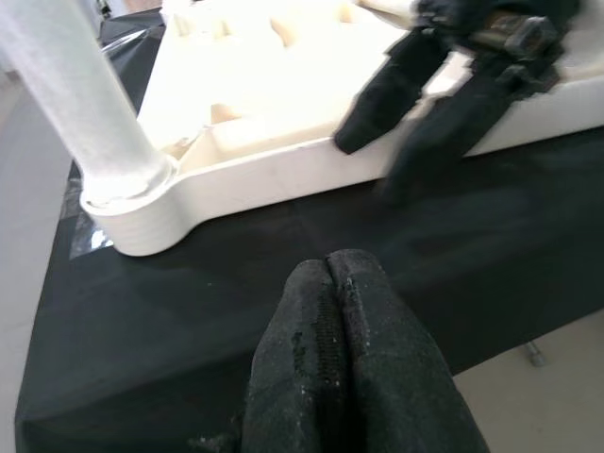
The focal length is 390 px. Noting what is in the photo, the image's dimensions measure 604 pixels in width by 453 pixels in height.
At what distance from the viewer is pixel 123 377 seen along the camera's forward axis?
0.535ft

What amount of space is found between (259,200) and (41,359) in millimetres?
132

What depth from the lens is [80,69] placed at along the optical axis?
15.7cm

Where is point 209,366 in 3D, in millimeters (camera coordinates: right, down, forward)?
(-40, 61, 164)

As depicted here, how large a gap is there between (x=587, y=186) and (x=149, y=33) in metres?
0.517

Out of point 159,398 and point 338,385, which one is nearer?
point 338,385

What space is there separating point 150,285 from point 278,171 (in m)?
0.092

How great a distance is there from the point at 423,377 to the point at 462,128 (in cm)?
12.8

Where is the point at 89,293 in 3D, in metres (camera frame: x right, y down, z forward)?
(-0.111, 0.035, 0.199)

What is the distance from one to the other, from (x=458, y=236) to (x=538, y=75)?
8.5cm

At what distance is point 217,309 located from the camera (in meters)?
0.182

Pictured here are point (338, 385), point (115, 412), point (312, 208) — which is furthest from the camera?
point (312, 208)

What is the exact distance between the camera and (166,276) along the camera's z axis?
0.200 m

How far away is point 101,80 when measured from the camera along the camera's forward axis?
166mm

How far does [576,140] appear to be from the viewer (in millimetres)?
255

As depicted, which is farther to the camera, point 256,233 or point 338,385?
point 256,233

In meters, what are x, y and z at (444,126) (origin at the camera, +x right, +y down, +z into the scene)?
(0.060, -0.041, 0.161)

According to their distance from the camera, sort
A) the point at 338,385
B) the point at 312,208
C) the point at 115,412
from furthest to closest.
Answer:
the point at 312,208
the point at 115,412
the point at 338,385

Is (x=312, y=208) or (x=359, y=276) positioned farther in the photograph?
(x=312, y=208)

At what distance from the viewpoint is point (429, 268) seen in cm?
19.0

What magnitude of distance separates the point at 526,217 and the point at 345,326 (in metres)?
0.185

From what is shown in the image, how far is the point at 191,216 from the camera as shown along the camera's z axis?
22.2 centimetres

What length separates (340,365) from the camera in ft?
0.197
